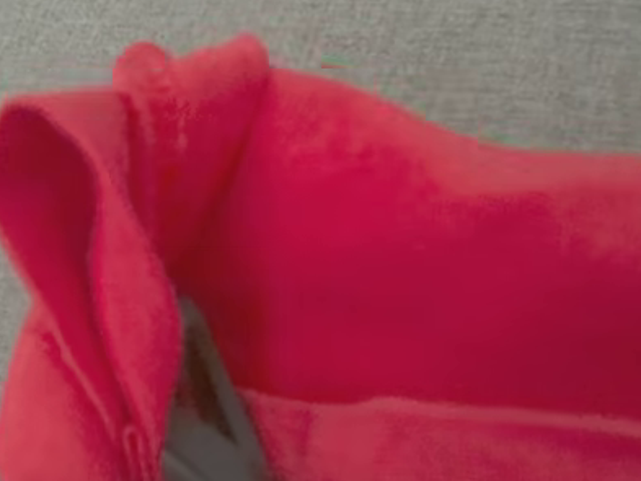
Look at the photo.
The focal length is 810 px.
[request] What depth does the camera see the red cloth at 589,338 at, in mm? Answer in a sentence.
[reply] I'd estimate 116 mm.
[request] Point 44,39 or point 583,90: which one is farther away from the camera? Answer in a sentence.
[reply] The farther one is point 44,39.
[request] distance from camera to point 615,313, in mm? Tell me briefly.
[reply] Depth: 116 mm.
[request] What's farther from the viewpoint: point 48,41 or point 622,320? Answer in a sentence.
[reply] It would be point 48,41.
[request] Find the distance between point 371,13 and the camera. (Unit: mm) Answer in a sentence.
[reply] Its depth is about 179 mm.
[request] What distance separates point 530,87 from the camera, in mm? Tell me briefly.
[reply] Roughly 161 mm.
